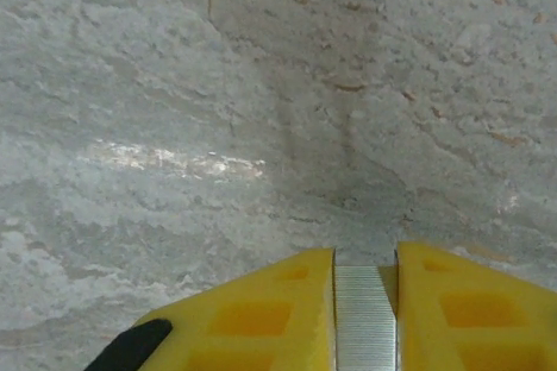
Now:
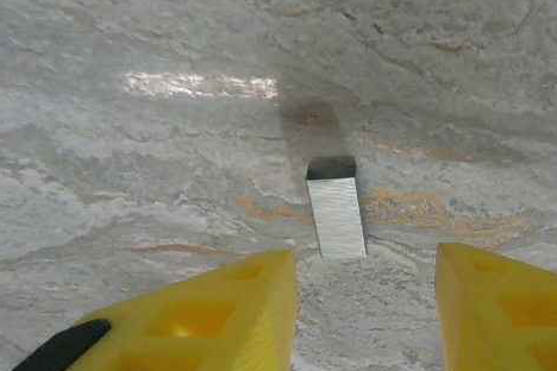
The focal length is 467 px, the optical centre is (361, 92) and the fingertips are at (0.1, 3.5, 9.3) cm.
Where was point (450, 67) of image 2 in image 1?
[504, 158]
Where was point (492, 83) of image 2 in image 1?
[544, 180]
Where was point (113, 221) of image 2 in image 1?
[98, 303]
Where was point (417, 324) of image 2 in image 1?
out of view
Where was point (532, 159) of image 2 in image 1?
out of view
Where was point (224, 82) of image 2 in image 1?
[262, 152]
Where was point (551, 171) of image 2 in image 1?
out of view
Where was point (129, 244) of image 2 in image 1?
[110, 333]
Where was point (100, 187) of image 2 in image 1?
[94, 259]
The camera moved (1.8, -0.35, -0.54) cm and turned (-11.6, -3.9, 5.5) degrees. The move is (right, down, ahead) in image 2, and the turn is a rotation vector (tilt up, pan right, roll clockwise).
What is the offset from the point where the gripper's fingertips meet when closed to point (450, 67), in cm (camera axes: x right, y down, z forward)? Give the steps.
Match in image 1: (504, 158)
Lens distortion: small
With the camera's turn undone = (504, 158) rotated by (11.6, 3.9, -5.5) degrees = (540, 48)
Shift in x = 540 − 450 = 90 px
Pixels from centre = 540 − 361 = 179 px
Depth = (focal length × move right − pixels from centre × move ahead) / shift = (467 × 1.8 − 179 × (-0.54)) / 90 = (840.6 − (-96.66)) / 90 = 937.26 / 90 = 10.4 cm
Right of the camera = (x − centre x) × depth / focal length = (450 − 361) × 10.4 / 467 = 2.0 cm
Down from the camera = (y − centre y) × depth / focal length = (67 − 92) × 10.4 / 467 = -0.6 cm
From the fingertips = (right, down, depth) − fingertips = (2.0, -0.6, 10.4) − (0.1, 3.5, 9.3) = (1.9, -4.1, 1.1) cm
Between the fingers? no
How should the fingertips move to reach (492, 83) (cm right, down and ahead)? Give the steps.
Match in image 1: (544, 180)
Lens distortion: small
With the camera's turn undone = (544, 180) rotated by (11.6, 3.9, -5.5) degrees = (582, 66)
Shift in x = 582 − 492 = 90 px
Pixels from centre = 582 − 361 = 221 px
Depth = (focal length × move right − pixels from centre × move ahead) / shift = (467 × 1.8 − 221 × (-0.54)) / 90 = (840.6 − (-119.34)) / 90 = 959.94 / 90 = 10.7 cm
Right of the camera = (x − centre x) × depth / focal length = (492 − 361) × 10.7 / 467 = 3.0 cm
Down from the camera = (y − centre y) × depth / focal length = (83 − 92) × 10.7 / 467 = -0.2 cm
From the fingertips = (right, down, depth) − fingertips = (3.0, -0.2, 10.7) − (0.1, 3.5, 9.3) = (2.9, -3.7, 1.4) cm
Between the fingers? no
